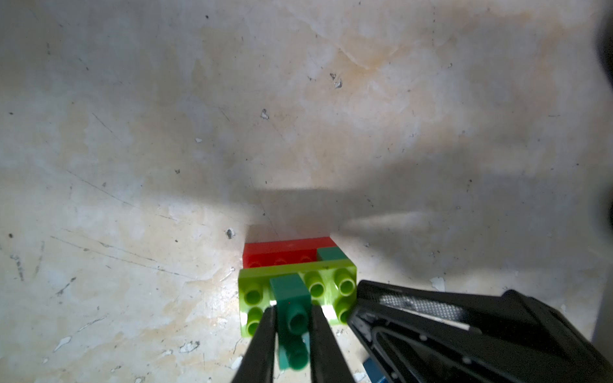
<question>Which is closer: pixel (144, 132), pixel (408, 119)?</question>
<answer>pixel (144, 132)</answer>
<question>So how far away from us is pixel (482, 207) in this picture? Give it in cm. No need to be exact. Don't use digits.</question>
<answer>nineteen centimetres</answer>
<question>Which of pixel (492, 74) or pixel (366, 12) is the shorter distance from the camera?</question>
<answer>pixel (366, 12)</answer>
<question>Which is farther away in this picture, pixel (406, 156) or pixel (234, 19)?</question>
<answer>pixel (406, 156)</answer>
